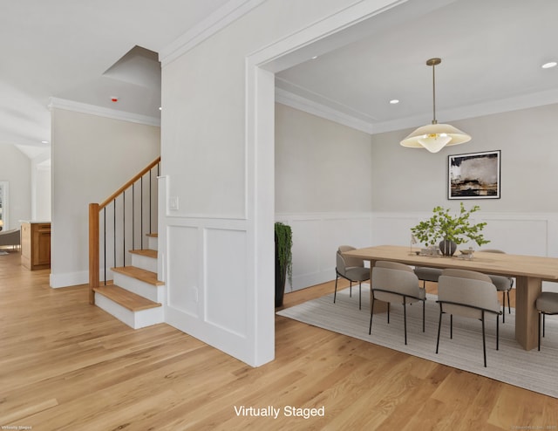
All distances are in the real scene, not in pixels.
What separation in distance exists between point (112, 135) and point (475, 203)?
5.93m

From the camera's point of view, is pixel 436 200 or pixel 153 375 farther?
pixel 436 200

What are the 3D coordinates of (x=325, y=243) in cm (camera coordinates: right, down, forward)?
(76, 46, 534)

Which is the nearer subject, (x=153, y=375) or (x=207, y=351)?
(x=153, y=375)

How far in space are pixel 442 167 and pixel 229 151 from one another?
13.9ft

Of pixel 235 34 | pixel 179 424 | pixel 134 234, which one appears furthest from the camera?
pixel 134 234

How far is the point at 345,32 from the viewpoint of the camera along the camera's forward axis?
195 centimetres

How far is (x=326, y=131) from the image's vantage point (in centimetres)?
530

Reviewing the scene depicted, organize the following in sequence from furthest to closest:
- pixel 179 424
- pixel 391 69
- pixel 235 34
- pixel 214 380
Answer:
pixel 391 69
pixel 235 34
pixel 214 380
pixel 179 424

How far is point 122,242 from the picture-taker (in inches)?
212

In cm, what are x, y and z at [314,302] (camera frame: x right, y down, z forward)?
(45, 110, 413)

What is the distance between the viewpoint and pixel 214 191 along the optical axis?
278 centimetres

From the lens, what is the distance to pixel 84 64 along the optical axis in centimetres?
368

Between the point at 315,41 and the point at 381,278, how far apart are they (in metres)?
2.02

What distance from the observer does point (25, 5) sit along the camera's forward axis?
8.63ft

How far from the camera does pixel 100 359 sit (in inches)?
98.1

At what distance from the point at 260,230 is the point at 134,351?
145cm

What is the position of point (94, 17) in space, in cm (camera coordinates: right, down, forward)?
(-157, -169, 279)

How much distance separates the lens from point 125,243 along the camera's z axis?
17.6 feet

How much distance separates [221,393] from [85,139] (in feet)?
15.0

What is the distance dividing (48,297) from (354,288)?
416 cm

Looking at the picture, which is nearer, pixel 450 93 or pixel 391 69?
pixel 391 69

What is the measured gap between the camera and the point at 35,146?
8273mm
